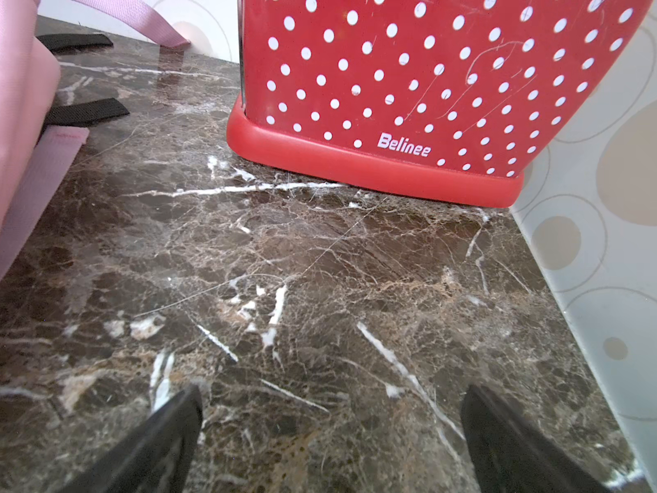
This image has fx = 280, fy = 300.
(1) So how far away from us is pixel x=635, y=385 in this picture? No need to be exact. Tell me briefly.
Solution: The camera is separated from pixel x=635, y=385 by 23 centimeters.
(2) Find the depth of pixel x=37, y=51. No need to be exact. Tell me briefly.
Solution: The picture puts pixel x=37, y=51 at a depth of 18 centimeters.
(3) Tell me how far into the scene pixel x=55, y=183 sits, measured from the camera. No need to be exact. Tell me briefly.
Solution: Pixel x=55, y=183 has a depth from the camera of 19 centimeters.
(4) Which one is farther, camera-wise: pixel x=127, y=172 or pixel x=8, y=373? Answer in a sentence.
Solution: Of pixel x=127, y=172 and pixel x=8, y=373, the one farther from the camera is pixel x=127, y=172.
